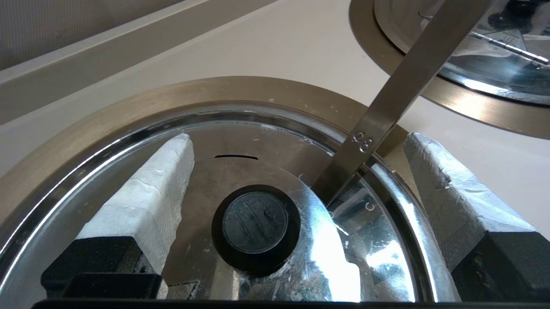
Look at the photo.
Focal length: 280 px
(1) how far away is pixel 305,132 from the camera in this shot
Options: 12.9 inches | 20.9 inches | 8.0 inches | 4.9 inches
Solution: 8.0 inches
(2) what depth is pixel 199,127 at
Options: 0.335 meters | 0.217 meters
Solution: 0.217 meters
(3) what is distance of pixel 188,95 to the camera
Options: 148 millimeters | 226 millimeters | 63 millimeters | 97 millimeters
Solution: 226 millimeters
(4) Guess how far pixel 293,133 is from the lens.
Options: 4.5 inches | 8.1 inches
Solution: 8.1 inches
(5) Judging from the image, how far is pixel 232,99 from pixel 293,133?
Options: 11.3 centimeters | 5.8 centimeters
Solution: 5.8 centimeters
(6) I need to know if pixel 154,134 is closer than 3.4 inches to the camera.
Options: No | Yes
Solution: No
